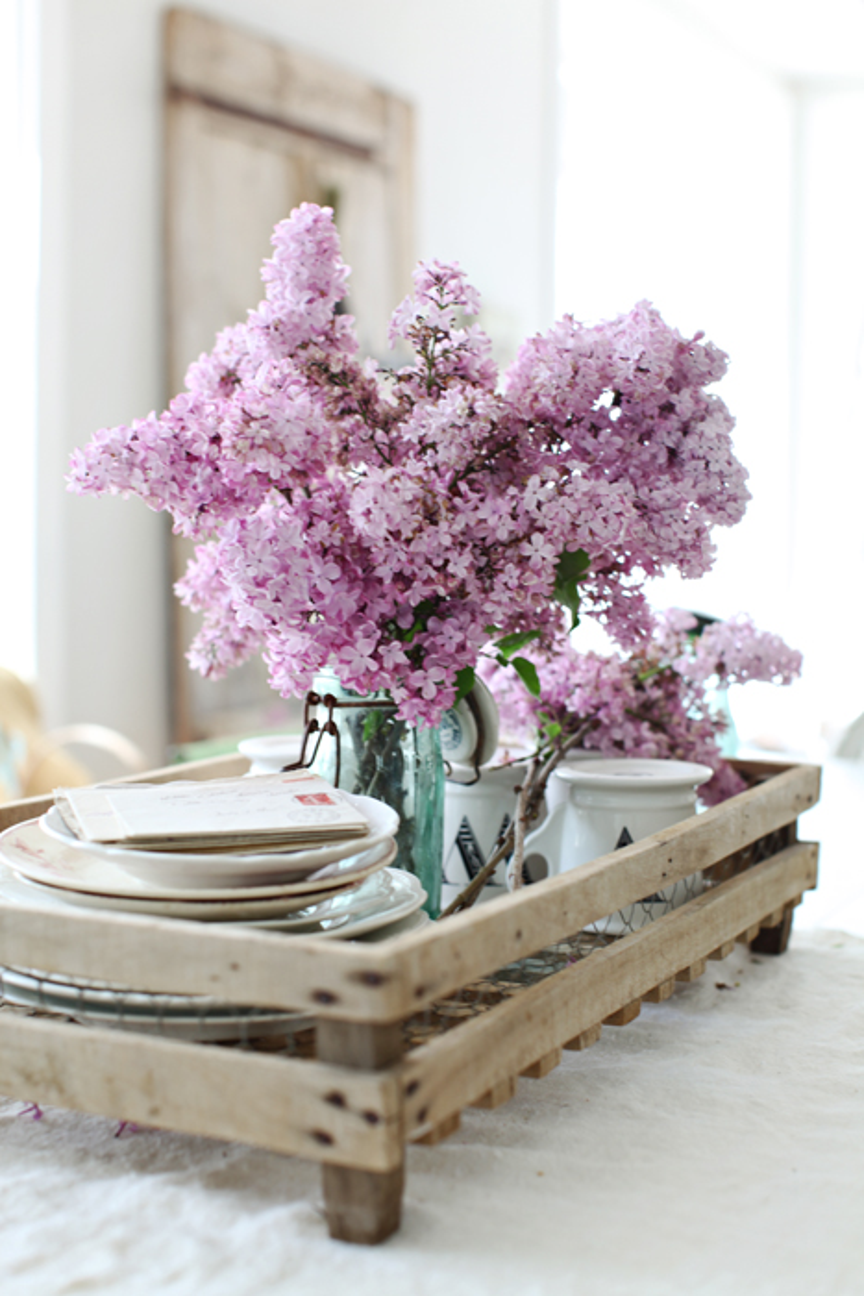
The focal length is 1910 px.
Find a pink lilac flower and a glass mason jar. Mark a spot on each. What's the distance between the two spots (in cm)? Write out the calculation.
Pink lilac flower: at (420, 476), depth ≈ 116.9 cm
Glass mason jar: at (389, 774), depth ≈ 125.2 cm
Gap in the image plane ≈ 18.9 cm
Depth gap = 125.2 - 116.9 = 8.3 cm
Distance = sqrt(gap in the image plane^2 + depth gap^2) = sqrt(18.9^2 + 8.3^2) = 20.6 cm
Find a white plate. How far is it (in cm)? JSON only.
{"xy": [230, 863], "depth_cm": 102.0}
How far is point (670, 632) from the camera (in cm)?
155.9
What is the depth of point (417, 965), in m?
0.938
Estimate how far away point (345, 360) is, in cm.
124.3
